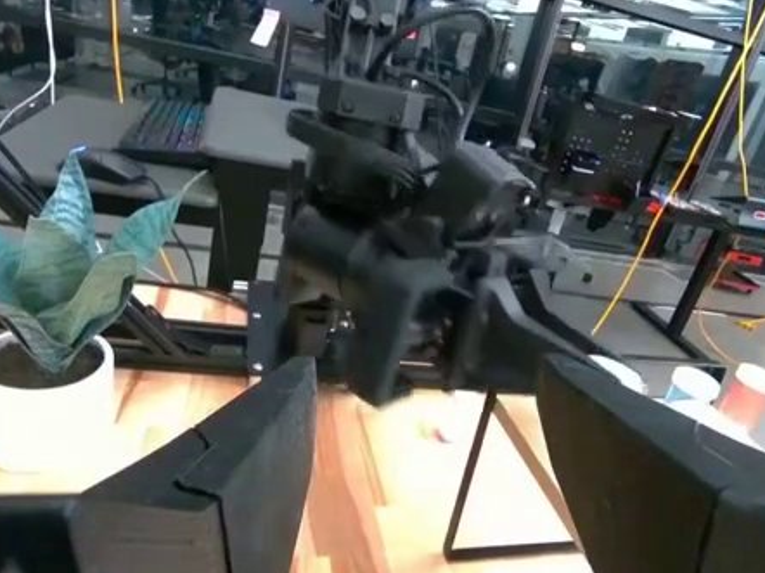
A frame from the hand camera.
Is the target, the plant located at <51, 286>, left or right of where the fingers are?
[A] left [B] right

[A]

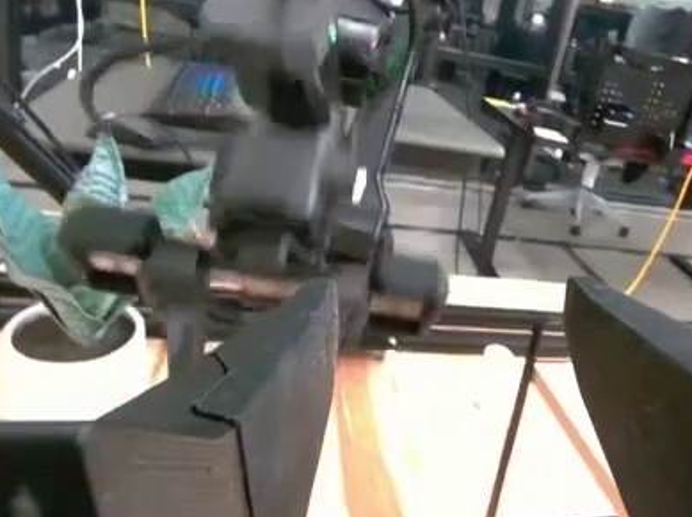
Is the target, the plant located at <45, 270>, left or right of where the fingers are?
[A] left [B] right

[A]

